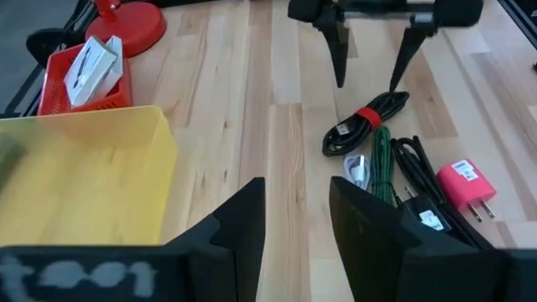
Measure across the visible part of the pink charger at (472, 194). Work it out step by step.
Real size: about 6.6 cm
Endpoints: (448, 165), (491, 217)
Apparent size = sqrt((491 - 448)^2 + (217 - 165)^2) = 67 px
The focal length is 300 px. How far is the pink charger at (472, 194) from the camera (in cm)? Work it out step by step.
Distance from the camera = focal length * real size / apparent size = 300 * 6.6 / 67 = 29.6 cm
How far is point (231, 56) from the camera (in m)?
0.490
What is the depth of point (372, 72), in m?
0.423
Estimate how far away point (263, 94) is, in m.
0.428
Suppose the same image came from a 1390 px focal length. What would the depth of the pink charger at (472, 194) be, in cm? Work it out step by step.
Distance from the camera = focal length * real size / apparent size = 1390 * 6.6 / 67 = 136.9 cm
